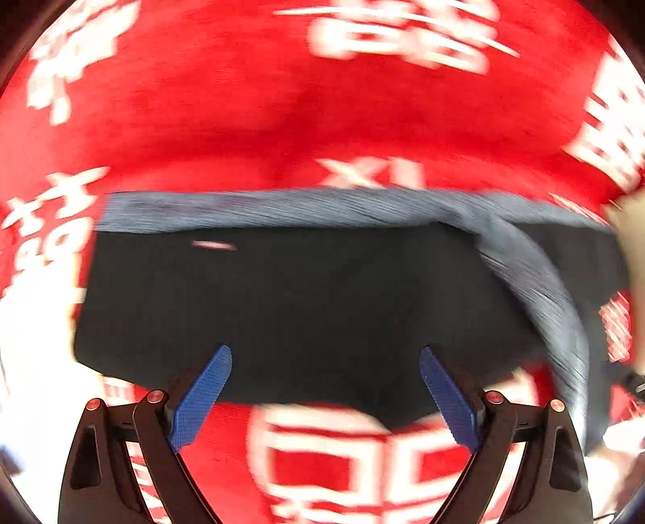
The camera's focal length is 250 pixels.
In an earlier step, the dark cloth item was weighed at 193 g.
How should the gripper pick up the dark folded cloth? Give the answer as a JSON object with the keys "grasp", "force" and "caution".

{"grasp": "pinch a raised fold or edge of the dark cloth between the two fingers", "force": "gentle but firm", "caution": "avoid catching the red fabric underneath"}

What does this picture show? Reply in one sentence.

A two-fingered gripper with blue pads reaches toward a folded black cloth item with a grey band, lying on red fabric with white character designs.

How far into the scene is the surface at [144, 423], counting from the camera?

It's 0.051 m away.

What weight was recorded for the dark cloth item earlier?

The recorded weight was 193 g.

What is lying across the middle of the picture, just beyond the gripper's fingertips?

It is a dark piece of folded fabric, possibly a garment, with a grey band along its upper edge.

